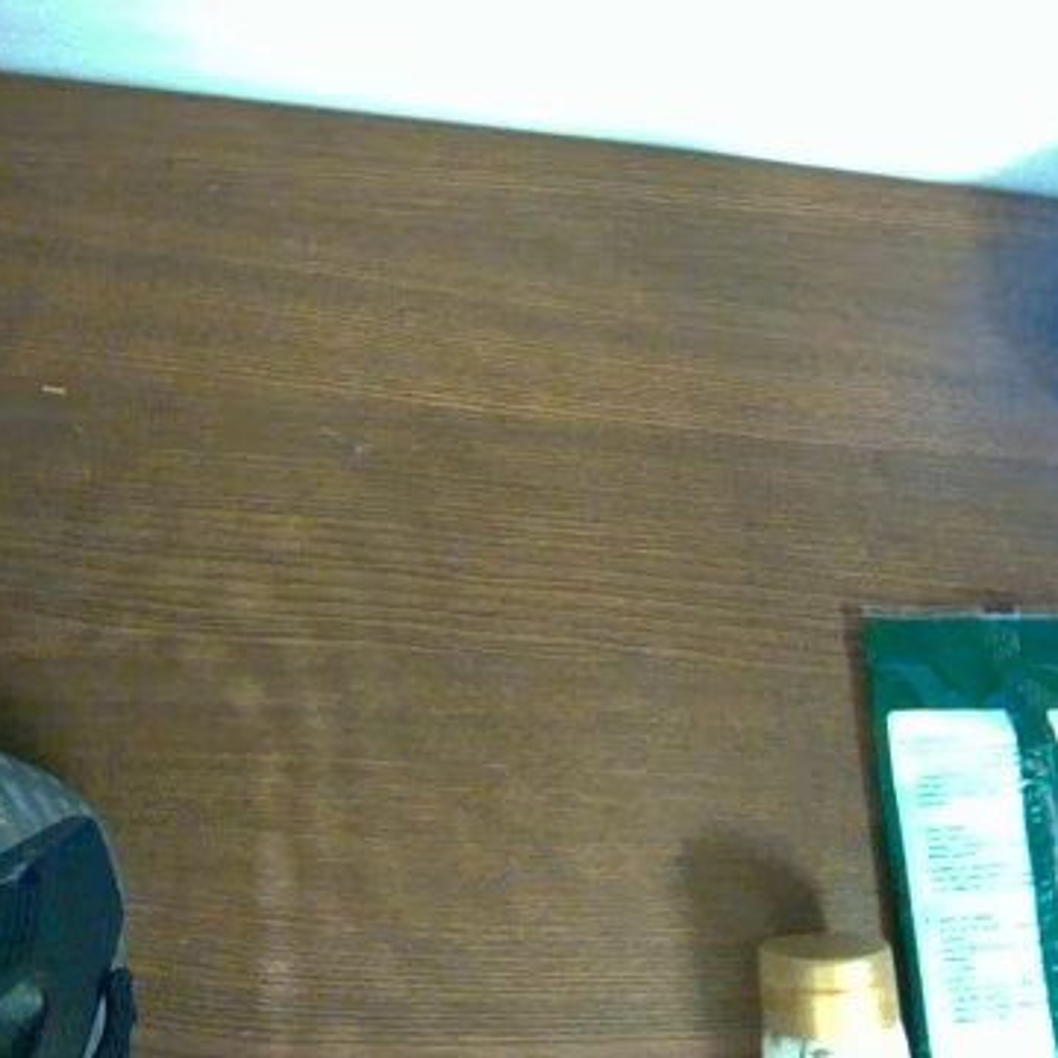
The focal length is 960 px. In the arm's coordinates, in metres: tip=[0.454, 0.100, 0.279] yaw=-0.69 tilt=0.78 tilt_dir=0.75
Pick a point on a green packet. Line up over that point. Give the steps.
Green packet: pixel (1021, 695)
Spot straight below the gripper: (507, 846)
Error right in the image ≈ 0.215 m
Error up in the image ≈ 0.062 m
Image right, in the arm's axes = (cos(yaw), sin(yaw)) = (cos(-0.69), sin(-0.69)) = (0.771, -0.637)
Image up, in the arm's axes = (-sin(yaw), cos(yaw)) = (0.637, 0.771)
Move = error right × image right + error up × image up = 0.215 × (0.771, -0.637) + 0.062 × (0.637, 0.771) = (0.205, -0.089) m
Target = tip + move = (0.454, 0.100) + (0.205, -0.089) = (0.659, 0.011) m
Length of the move = √(0.205² + (-0.089)²) = 0.223 m
Lined up before moving (within 0.02 m)? 0.223 ≥ 0.02, so no
